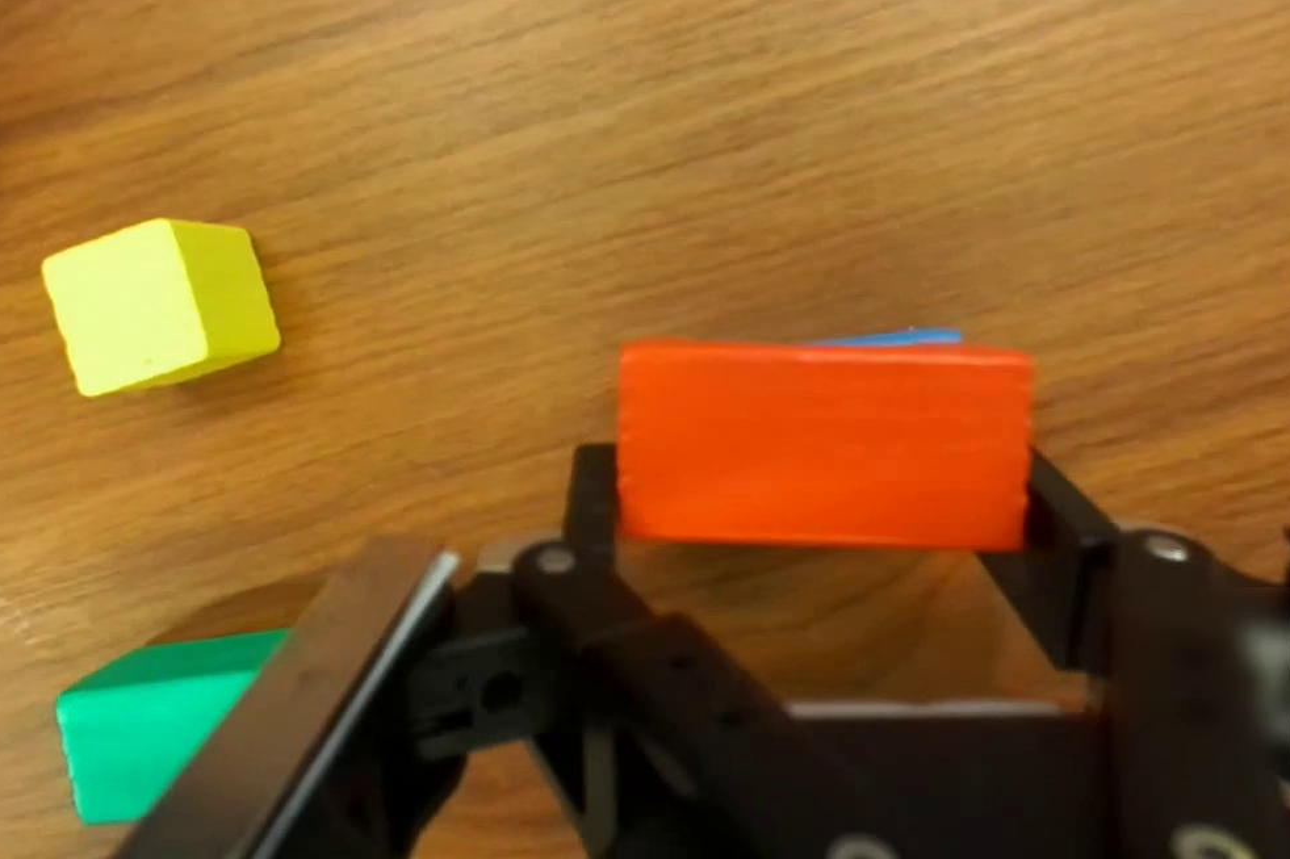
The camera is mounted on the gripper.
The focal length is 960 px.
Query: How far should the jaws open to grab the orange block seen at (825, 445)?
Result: ~1.2 inches
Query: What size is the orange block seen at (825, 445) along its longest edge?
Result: ~2.5 inches
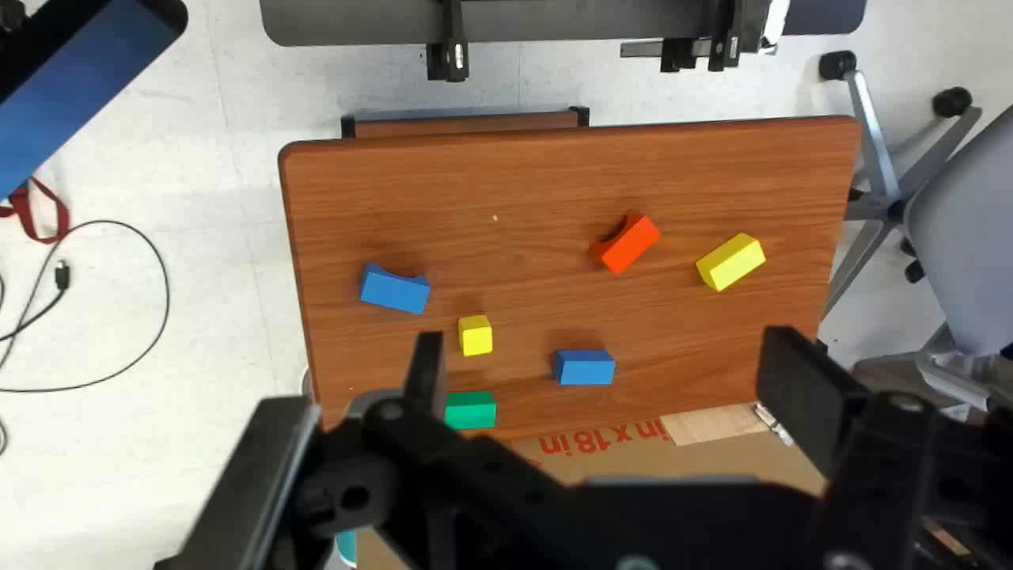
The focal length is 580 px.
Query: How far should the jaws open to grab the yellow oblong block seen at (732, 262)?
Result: ~1.7 inches
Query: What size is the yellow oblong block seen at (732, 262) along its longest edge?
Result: ~2.8 inches
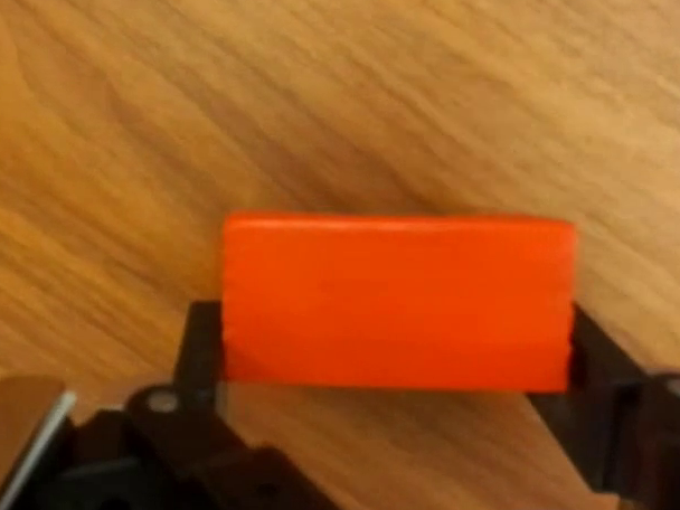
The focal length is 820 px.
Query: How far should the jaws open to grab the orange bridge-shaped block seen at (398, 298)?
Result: ~1.2 inches
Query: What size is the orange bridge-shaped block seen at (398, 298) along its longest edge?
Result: ~2.4 inches
